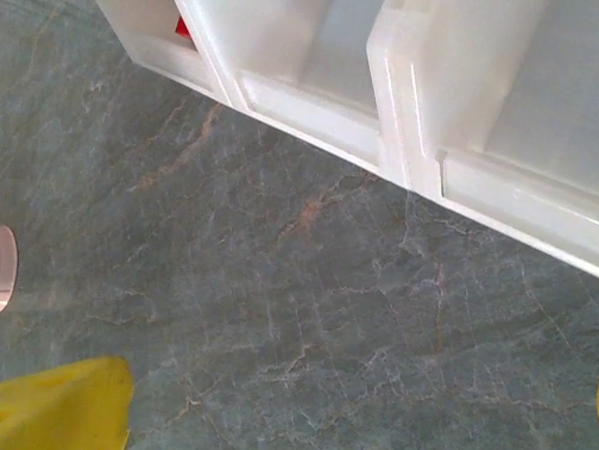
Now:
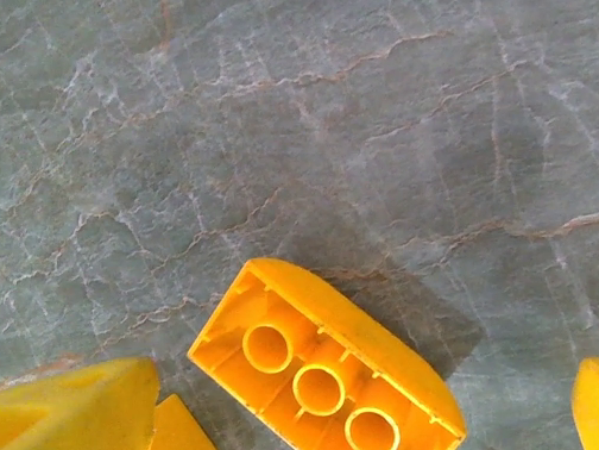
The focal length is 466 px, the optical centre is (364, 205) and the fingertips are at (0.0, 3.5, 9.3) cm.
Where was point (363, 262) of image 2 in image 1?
out of view
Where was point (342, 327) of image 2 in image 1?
out of view
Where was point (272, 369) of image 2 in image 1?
out of view
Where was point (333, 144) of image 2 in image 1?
out of view
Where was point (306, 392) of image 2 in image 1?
out of view
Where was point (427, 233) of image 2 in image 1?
out of view
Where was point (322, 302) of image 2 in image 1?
out of view
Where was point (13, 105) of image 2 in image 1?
[331, 364]
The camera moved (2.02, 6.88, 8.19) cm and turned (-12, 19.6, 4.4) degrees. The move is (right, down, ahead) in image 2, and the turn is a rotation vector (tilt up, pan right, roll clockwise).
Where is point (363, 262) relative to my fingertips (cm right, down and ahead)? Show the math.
Same point in image 1: out of view, so can't triangulate
Depth by eye ≈ 12.7 cm
Right of the camera = (x - centre x) · depth / focal length = (363 - 364) · 12.7 / 466 = 0.0 cm
Down from the camera = (y - centre y) · depth / focal length = (262 - 205) · 12.7 / 466 = 1.6 cm
Offset = (right, down, depth) - fingertips = (0.0, 1.6, 12.7) - (0.0, 3.5, 9.3) = (0.0, -1.9, 3.4) cm
If I closed now, would that point be between the fingertips? no
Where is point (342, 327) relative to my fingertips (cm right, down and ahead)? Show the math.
Same point in image 1: out of view, so can't triangulate
Depth by eye ≈ 10.9 cm
Right of the camera = (x - centre x) · depth / focal length = (342 - 364) · 10.9 / 466 = -0.5 cm
Down from the camera = (y - centre y) · depth / focal length = (327 - 205) · 10.9 / 466 = 2.9 cm
Offset = (right, down, depth) - fingertips = (-0.5, 2.9, 10.9) - (0.0, 3.5, 9.3) = (-0.5, -0.6, 1.6) cm
If I closed now, would that point be between the fingertips? no
